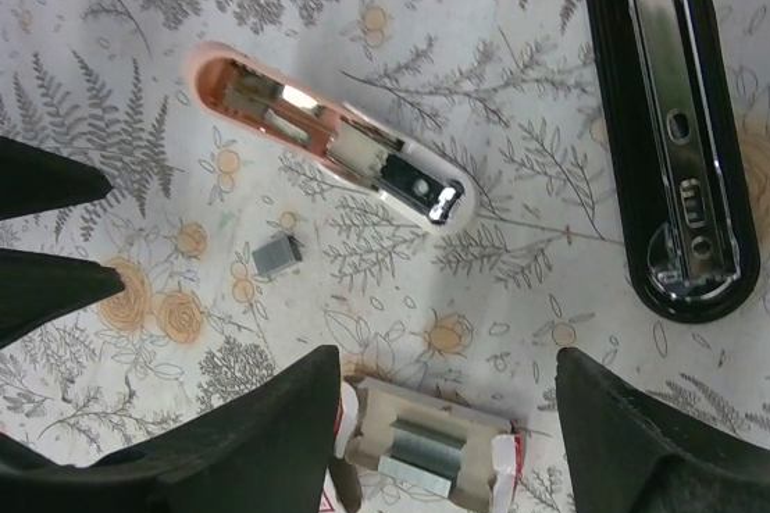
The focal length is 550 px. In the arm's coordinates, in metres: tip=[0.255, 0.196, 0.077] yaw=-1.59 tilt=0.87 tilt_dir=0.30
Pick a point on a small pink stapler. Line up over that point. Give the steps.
Small pink stapler: at (353, 146)
Spot straight below the gripper: (511, 328)
Gap right in the picture ≈ -0.057 m
Gap up in the picture ≈ 0.071 m
Picture right, in the arm's axes = (cos(yaw), sin(yaw)) = (cos(-1.59), sin(-1.59)) = (-0.019, -1.000)
Picture up, in the arm's axes = (-sin(yaw), cos(yaw)) = (1.000, -0.019)
Move = gap right × picture right + gap up × picture up = -0.057 × (-0.019, -1.000) + 0.071 × (1.000, -0.019) = (0.072, 0.056) m
New position = tip + move = (0.255, 0.196) + (0.072, 0.056) = (0.327, 0.252) m
Distance to move = √(0.072² + 0.056²) = 0.091 m
Lined up to begin with (within 0.02 m)? 0.091 ≥ 0.02, so no
